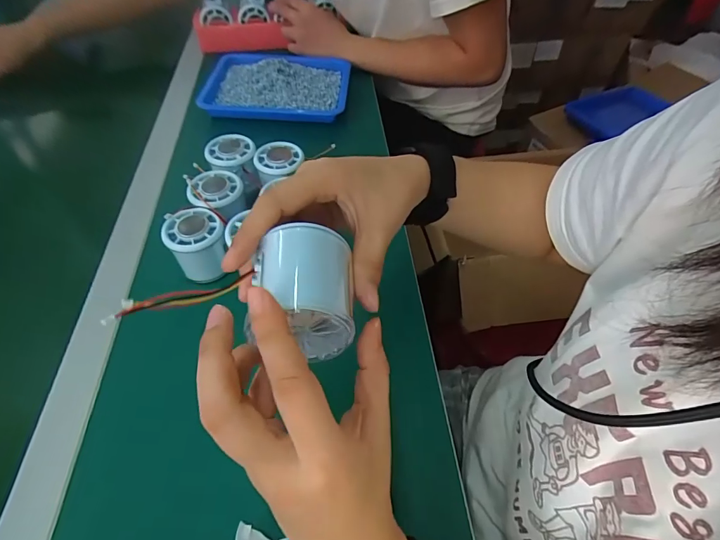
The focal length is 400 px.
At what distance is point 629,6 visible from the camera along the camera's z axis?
3.985 feet

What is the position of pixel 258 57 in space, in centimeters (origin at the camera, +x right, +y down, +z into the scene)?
(-17.5, -36.8, 69.8)

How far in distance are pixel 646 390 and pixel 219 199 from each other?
385 mm

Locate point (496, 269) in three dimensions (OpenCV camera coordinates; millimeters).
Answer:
(187, -1, 552)

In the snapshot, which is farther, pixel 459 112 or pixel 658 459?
pixel 459 112

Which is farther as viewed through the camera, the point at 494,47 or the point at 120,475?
the point at 494,47

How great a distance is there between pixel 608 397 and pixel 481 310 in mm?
348

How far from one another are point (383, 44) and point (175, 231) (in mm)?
510

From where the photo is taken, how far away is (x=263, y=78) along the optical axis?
0.65 metres

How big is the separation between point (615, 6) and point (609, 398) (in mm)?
1467

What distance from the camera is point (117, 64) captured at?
97.5 cm

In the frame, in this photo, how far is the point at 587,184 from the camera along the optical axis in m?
0.30

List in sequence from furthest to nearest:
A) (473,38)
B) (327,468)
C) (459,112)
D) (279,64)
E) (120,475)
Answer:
(459,112)
(279,64)
(473,38)
(120,475)
(327,468)

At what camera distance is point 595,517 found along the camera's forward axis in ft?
0.78

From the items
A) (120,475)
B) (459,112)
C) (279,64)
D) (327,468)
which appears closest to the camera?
(327,468)

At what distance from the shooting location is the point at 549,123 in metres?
1.13

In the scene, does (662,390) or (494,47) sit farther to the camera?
(494,47)

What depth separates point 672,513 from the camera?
0.18 meters

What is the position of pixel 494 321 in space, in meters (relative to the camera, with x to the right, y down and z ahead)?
(0.191, 0.074, 0.576)

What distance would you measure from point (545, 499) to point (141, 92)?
1028mm

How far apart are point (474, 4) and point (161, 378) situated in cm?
57.5

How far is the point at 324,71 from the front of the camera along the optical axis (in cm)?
69.0

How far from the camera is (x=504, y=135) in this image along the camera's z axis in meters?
1.61
